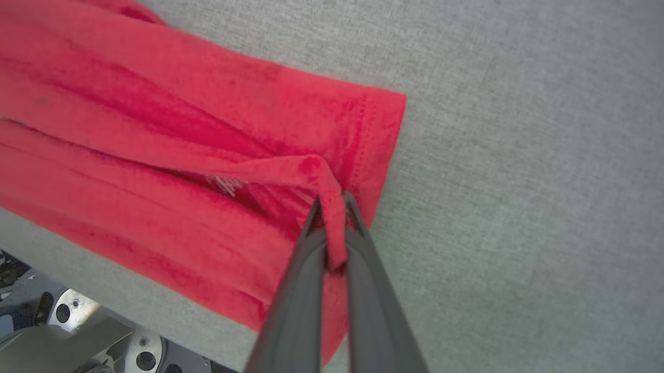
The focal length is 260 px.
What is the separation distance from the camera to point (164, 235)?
123mm

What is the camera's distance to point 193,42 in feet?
0.378

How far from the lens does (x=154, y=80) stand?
11.7 cm

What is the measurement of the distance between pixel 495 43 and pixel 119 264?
0.225 meters

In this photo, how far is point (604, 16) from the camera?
120 millimetres

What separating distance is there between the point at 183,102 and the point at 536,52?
171 mm

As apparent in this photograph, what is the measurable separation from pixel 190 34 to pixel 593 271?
8.87 inches

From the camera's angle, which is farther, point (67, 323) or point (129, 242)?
point (67, 323)

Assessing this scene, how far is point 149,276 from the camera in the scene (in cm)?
13.1

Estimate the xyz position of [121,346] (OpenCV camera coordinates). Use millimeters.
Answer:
(-281, 219, 325)

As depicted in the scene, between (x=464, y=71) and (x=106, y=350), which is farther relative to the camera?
(x=106, y=350)

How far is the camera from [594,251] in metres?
0.118

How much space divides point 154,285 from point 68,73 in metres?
0.118

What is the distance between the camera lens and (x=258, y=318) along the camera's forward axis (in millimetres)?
129

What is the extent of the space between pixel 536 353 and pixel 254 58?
20.0 cm

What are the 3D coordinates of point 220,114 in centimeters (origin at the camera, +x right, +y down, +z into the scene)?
(-5.1, -3.2, 11.6)

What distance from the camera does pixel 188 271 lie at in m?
0.129

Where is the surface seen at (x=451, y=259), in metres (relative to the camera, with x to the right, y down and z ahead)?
(0.058, 0.036, 0.121)

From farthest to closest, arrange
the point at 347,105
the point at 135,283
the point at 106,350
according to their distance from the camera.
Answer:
the point at 106,350, the point at 135,283, the point at 347,105

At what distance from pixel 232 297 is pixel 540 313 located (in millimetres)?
154

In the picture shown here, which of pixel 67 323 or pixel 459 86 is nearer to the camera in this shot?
pixel 459 86

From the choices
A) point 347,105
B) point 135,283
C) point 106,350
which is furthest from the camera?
point 106,350

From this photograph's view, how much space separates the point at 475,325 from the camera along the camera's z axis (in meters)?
0.123
